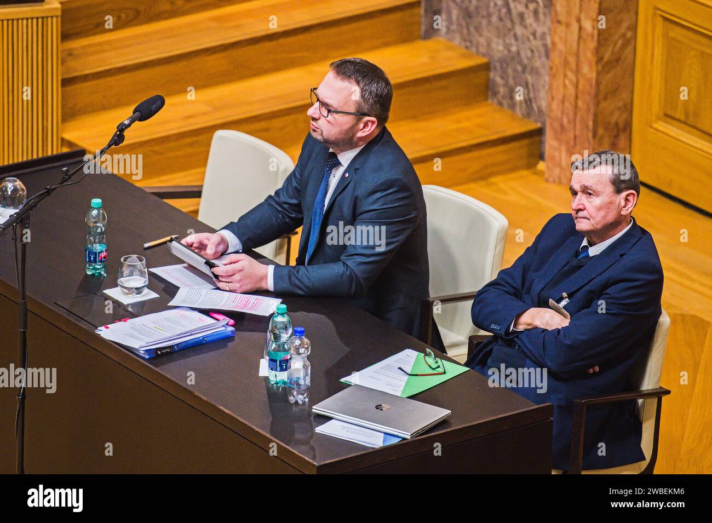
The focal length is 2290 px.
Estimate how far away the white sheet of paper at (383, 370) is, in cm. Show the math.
Edges: (340, 379), (407, 379)
True span ≈ 17.3 cm
Span in the image = 407 - 340 = 67 px
Depth = focal length * true span / span in the image = 2290 * 17.3 / 67 = 591.3 cm
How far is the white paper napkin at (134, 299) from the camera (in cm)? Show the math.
Edges: (103, 293), (159, 296)
True span ≈ 16.3 cm
Span in the image = sqrt((159 - 103)^2 + (296 - 293)^2) = 56 px
Depth = focal length * true span / span in the image = 2290 * 16.3 / 56 = 666.6 cm
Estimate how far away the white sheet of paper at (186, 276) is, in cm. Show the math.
Edges: (149, 269), (215, 287)
True span ≈ 21.3 cm
Span in the image = sqrt((215 - 149)^2 + (287 - 269)^2) = 68 px
Depth = focal length * true span / span in the image = 2290 * 21.3 / 68 = 717.3 cm
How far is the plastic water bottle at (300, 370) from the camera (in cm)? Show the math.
Edges: (300, 326), (298, 404)
True span ≈ 19.3 cm
Span in the image = sqrt((300 - 298)^2 + (404 - 326)^2) = 78 px
Depth = focal length * true span / span in the image = 2290 * 19.3 / 78 = 566.6 cm
